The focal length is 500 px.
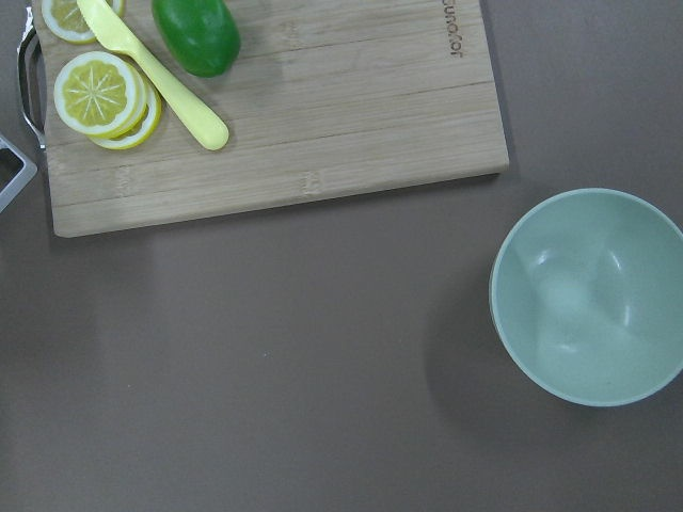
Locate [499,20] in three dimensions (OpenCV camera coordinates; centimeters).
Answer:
(12.1, -18.3, 38.0)

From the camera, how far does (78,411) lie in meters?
0.354

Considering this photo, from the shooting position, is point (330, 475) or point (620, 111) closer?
point (330, 475)

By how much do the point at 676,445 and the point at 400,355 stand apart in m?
0.208

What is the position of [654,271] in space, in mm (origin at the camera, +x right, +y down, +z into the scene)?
(210, 8, 333)

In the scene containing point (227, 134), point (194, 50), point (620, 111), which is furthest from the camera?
point (620, 111)

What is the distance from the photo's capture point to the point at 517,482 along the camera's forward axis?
35.1 centimetres

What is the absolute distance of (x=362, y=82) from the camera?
35.9cm

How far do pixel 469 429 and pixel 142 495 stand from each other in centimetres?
23.6

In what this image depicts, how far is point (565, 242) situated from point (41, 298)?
0.381m

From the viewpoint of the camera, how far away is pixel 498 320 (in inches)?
12.04

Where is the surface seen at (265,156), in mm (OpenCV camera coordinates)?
(-55, -73, 353)

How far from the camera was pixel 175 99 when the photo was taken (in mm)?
346

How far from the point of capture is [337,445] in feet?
1.157

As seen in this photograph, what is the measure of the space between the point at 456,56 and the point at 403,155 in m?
0.083

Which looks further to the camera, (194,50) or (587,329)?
(587,329)

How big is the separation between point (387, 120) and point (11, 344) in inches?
12.46

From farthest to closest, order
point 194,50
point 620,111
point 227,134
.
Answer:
point 620,111
point 227,134
point 194,50

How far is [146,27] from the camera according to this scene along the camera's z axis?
0.360m

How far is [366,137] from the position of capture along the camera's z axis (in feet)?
1.166

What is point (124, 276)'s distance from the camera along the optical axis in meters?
0.362

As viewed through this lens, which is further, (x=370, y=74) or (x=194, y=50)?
(x=370, y=74)

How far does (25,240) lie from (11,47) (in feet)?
0.491
